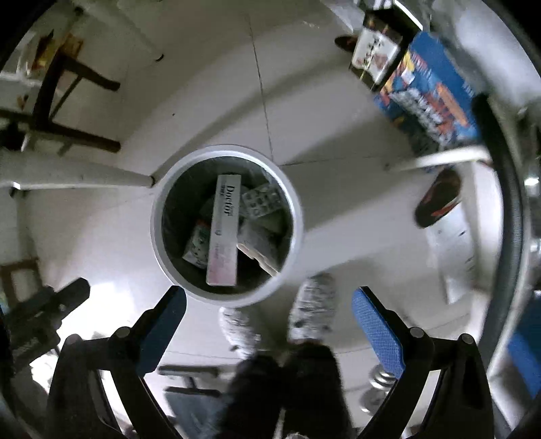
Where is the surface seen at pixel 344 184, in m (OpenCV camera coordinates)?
(0.200, -0.120, 0.528)

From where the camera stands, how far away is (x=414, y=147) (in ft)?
1.52

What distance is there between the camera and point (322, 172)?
53.3 centimetres

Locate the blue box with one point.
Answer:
[436,84]

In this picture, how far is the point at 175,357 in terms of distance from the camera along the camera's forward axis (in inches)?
25.76

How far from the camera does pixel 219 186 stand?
1.245 feet

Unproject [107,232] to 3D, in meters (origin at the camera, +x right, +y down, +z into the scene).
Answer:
(-0.644, 0.011, 0.647)

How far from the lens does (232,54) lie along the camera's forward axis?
1.730ft

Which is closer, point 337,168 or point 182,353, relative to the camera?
point 337,168

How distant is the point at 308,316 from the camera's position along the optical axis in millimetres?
497

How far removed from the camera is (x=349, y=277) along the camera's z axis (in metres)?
0.55

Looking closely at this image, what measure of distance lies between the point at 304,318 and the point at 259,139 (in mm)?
497

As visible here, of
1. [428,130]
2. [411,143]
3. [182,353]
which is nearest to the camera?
[428,130]

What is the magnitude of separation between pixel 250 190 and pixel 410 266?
514mm

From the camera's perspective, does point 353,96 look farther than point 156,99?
No

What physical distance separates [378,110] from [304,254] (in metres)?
0.49

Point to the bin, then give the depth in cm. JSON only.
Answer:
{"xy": [162, 223], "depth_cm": 33.0}

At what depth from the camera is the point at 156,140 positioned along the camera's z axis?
0.59 meters

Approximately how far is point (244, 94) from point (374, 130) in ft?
1.32
